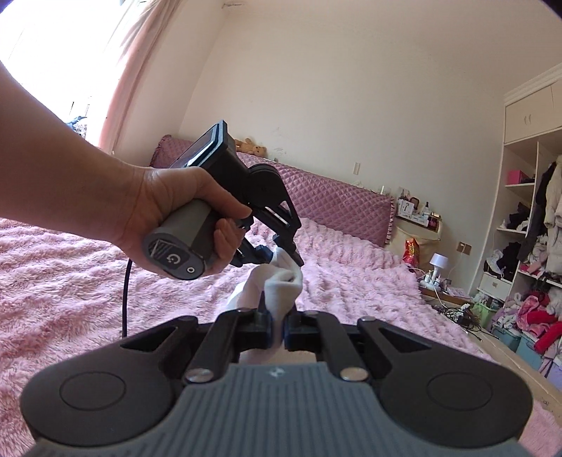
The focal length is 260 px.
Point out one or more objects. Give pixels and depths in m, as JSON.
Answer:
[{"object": "quilted mauve headboard", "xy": [334, 207], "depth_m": 1.903}]

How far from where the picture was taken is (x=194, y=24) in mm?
1673

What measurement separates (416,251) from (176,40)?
8.144 ft

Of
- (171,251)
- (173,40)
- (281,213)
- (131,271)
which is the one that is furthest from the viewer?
(173,40)

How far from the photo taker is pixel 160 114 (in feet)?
6.159

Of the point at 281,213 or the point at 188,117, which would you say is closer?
the point at 281,213

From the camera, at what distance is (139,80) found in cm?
141.3

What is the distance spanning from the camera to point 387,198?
6.298 ft

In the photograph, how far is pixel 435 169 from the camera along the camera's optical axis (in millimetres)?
2029

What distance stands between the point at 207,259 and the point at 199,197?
0.166 feet

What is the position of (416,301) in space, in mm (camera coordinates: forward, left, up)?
(959, -572, -268)

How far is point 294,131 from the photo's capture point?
216.9 cm

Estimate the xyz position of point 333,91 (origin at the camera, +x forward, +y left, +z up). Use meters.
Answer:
(2.077, -0.495, 1.296)

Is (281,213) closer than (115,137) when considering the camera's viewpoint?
Yes

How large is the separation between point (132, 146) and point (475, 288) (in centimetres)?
333.3

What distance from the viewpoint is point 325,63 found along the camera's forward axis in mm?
2046

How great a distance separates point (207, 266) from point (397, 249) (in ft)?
6.262

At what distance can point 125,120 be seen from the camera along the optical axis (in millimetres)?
1463
